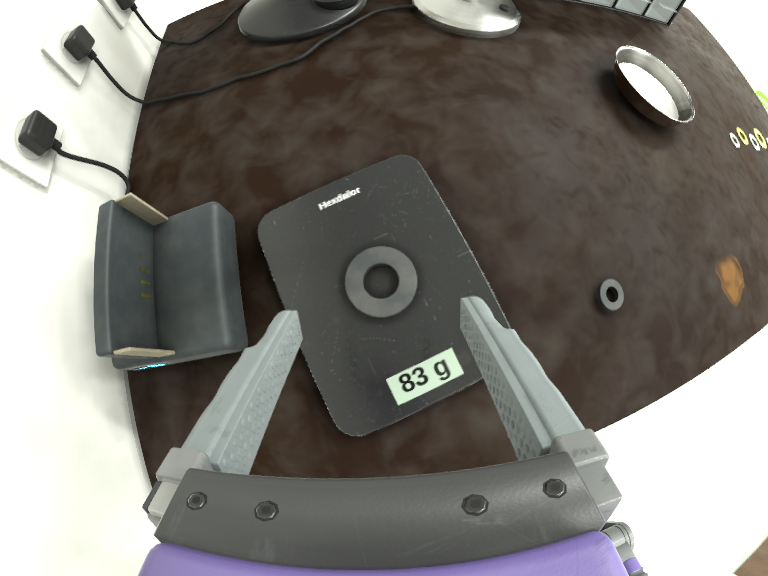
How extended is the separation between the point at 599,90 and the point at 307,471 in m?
0.585

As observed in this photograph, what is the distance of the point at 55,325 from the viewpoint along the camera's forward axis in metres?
0.221

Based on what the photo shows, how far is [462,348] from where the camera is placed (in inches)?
10.72

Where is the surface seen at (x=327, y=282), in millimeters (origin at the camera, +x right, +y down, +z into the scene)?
(-49, -5, 287)

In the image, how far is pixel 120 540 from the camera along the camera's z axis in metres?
0.204

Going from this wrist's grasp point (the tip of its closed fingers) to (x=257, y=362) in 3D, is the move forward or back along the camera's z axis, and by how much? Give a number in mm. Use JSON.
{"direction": "back", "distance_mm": 50}

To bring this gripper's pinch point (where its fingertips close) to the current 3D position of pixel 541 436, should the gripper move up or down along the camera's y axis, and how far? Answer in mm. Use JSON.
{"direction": "down", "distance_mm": 22}

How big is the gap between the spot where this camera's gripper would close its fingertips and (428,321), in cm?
11.8

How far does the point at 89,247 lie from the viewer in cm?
28.9

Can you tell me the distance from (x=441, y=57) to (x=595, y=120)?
215 millimetres

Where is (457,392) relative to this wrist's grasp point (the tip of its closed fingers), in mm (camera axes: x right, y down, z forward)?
(67, 76, 115)

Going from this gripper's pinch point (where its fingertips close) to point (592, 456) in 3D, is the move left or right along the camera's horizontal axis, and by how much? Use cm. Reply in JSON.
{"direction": "right", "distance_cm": 5.1}

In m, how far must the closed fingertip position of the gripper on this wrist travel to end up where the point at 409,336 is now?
0.113

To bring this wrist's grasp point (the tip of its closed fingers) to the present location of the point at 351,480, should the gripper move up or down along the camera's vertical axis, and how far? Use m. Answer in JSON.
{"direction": "down", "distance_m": 0.021}

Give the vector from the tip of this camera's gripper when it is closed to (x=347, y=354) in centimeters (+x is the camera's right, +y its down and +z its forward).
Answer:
(-2.8, 3.9, 10.7)

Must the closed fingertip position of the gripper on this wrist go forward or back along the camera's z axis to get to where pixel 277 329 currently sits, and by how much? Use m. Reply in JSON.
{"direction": "back", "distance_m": 0.023}

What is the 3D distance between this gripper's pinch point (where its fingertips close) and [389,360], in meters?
0.114

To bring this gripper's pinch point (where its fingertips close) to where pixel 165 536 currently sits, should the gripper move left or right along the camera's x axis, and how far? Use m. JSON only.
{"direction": "left", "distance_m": 0.037}

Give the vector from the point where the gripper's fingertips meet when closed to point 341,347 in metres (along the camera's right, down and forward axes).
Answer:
(-0.033, 0.034, 0.108)

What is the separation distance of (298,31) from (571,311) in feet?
1.605
